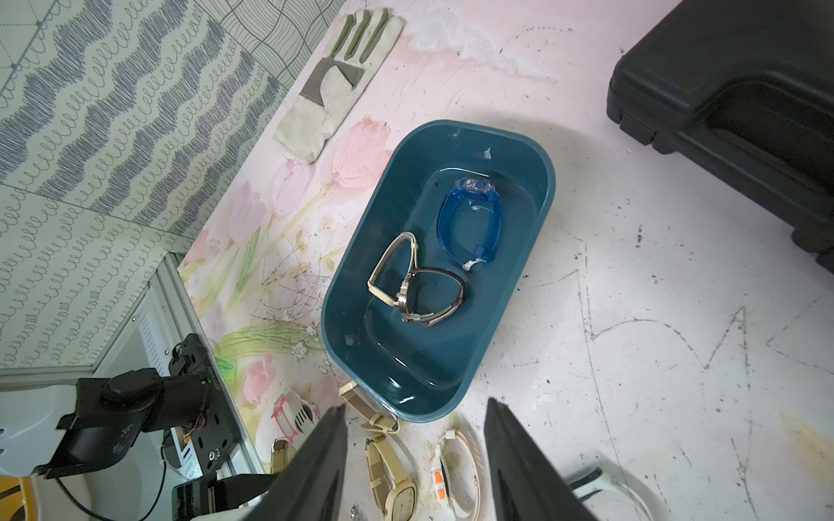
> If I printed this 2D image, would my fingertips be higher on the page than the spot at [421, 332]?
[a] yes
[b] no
[b] no
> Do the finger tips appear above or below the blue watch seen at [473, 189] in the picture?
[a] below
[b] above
[a] below
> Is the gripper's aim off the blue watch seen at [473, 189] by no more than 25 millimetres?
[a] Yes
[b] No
[b] No
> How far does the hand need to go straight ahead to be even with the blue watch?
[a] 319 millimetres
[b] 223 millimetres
[b] 223 millimetres
